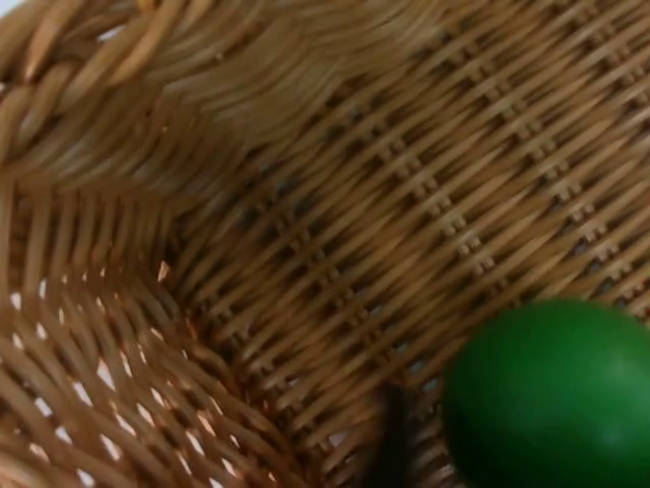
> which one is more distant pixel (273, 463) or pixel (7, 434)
pixel (273, 463)
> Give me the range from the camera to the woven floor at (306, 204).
140 mm
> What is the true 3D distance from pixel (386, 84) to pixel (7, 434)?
100 mm
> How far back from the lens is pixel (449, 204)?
141 mm
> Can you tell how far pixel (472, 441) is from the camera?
111 mm
